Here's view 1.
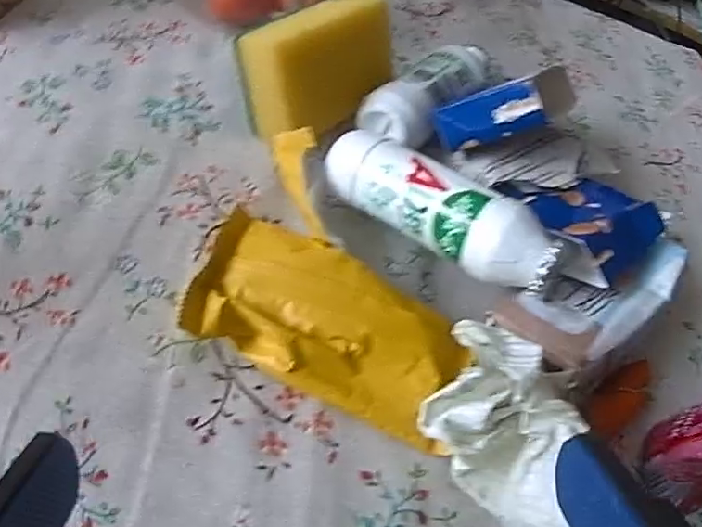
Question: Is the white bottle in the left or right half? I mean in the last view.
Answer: Right

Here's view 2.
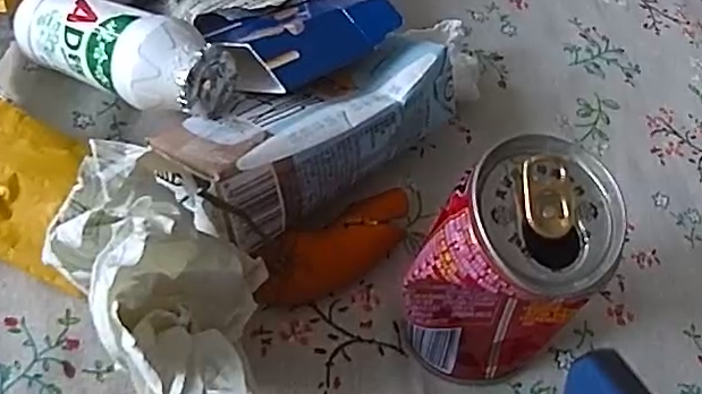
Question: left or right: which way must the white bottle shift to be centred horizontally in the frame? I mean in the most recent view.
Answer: Right

